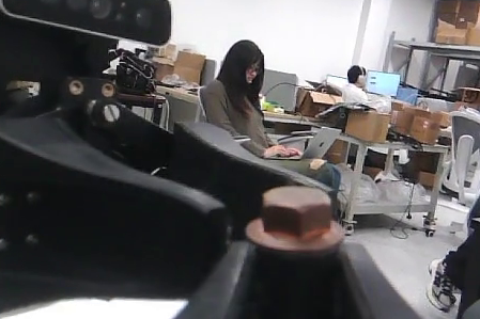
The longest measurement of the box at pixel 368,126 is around 1 foot.
